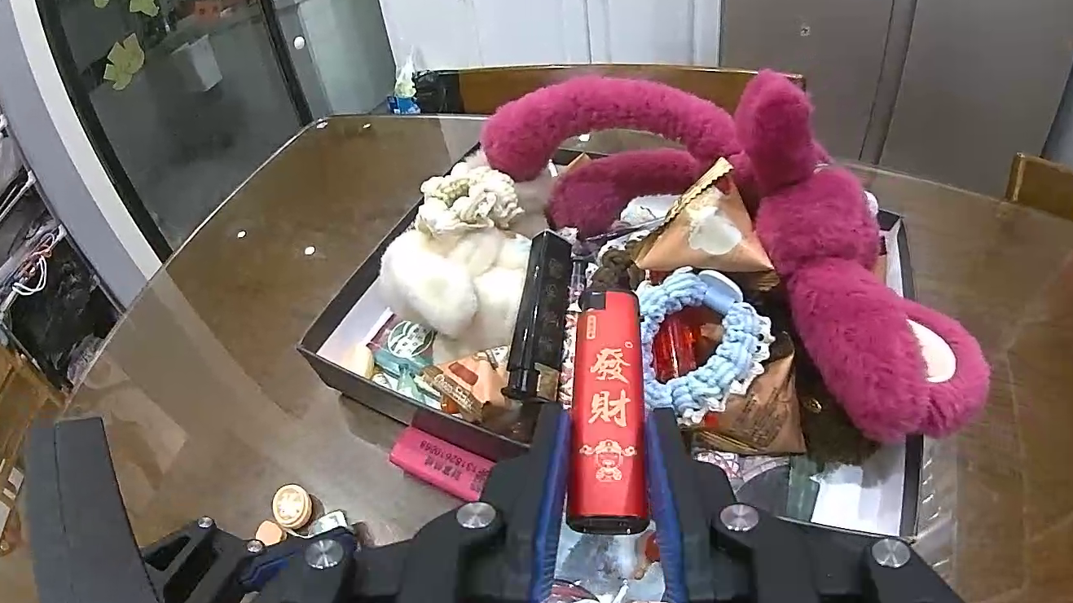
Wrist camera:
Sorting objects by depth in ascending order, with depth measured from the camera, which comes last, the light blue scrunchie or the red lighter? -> the light blue scrunchie
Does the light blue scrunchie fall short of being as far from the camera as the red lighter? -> no
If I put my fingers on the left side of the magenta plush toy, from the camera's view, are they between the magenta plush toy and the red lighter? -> yes
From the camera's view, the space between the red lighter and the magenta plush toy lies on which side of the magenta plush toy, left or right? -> left
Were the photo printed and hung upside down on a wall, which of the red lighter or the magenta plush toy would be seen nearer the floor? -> the magenta plush toy
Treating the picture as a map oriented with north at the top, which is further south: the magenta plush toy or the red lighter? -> the red lighter
